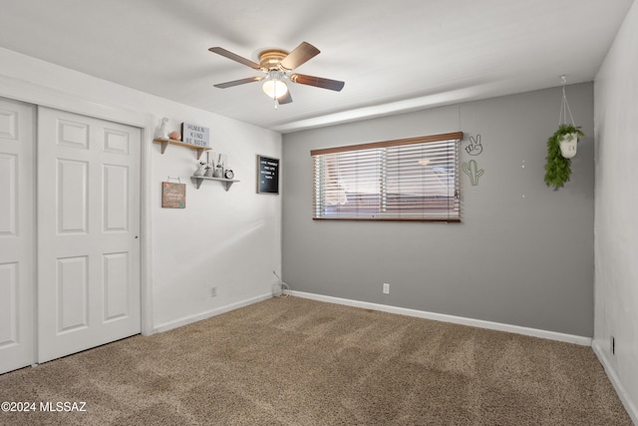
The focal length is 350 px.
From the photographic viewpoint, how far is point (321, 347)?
307 cm

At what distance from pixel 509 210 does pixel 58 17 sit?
153 inches

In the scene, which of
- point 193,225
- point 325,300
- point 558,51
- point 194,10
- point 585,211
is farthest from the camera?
point 325,300

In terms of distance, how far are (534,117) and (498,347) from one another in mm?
2156

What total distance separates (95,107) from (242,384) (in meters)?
2.59

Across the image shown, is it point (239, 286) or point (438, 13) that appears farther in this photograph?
point (239, 286)

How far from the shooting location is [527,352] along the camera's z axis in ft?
9.63

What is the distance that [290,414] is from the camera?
206 cm

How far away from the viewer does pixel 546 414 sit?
2061mm

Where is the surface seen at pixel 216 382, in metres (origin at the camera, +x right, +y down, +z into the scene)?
(-0.72, 1.19, 2.44)

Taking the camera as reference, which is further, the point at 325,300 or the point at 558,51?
the point at 325,300

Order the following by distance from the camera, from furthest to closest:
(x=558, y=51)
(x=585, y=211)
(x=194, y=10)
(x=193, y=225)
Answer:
(x=193, y=225), (x=585, y=211), (x=558, y=51), (x=194, y=10)

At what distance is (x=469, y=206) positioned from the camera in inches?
144

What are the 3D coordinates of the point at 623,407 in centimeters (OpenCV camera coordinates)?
(185, 118, 211)

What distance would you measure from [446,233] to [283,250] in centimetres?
231

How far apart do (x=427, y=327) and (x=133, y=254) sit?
3018mm

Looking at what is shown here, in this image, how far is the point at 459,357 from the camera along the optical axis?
9.33ft

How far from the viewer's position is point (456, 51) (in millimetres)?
2543

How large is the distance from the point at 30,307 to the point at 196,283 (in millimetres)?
1471

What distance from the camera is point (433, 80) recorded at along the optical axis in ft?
10.2

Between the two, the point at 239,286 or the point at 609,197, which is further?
the point at 239,286

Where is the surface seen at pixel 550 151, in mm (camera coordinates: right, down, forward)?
(2036, -543, 3055)

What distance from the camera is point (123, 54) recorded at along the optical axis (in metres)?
2.61
